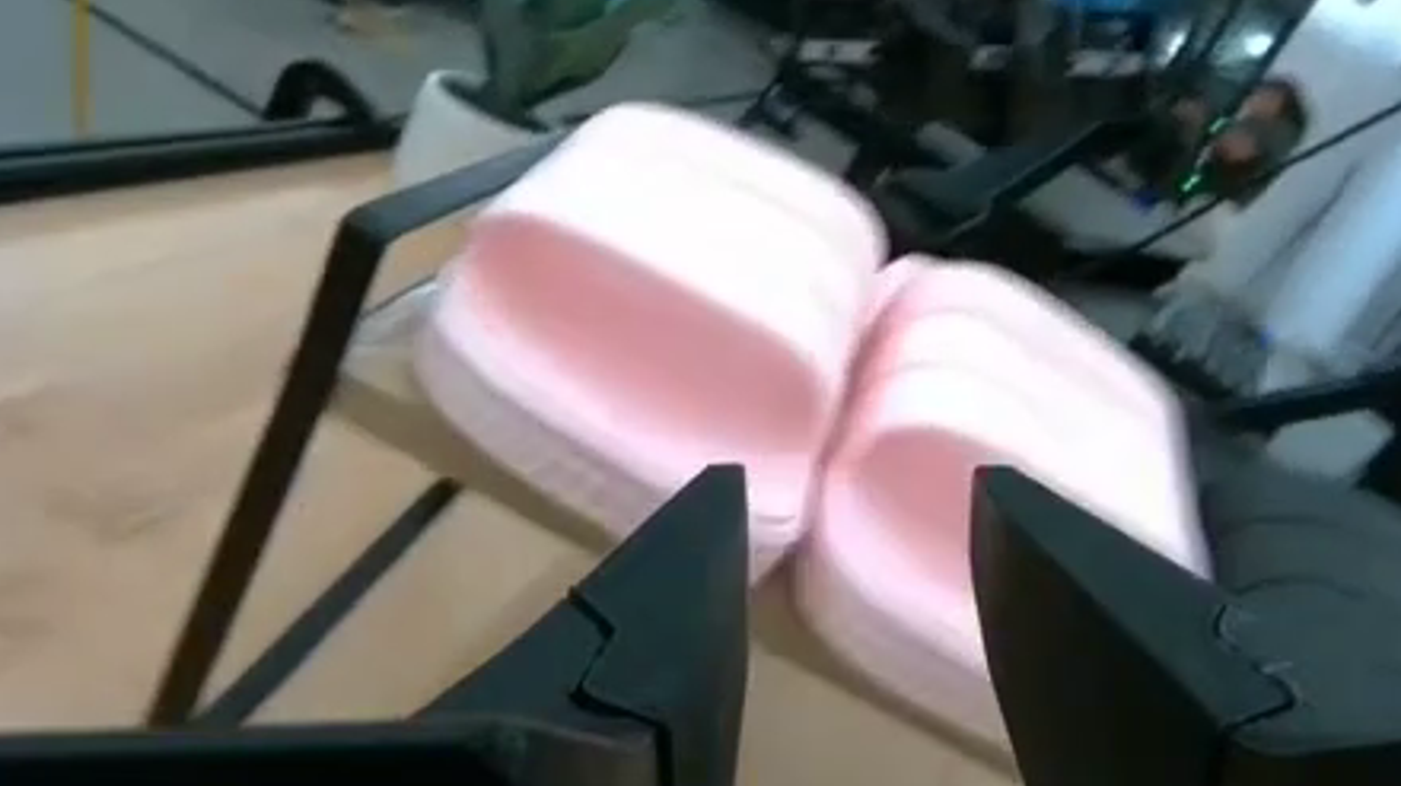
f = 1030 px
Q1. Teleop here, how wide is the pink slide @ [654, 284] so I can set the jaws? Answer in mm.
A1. 93 mm

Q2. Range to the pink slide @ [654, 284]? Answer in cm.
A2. 23 cm

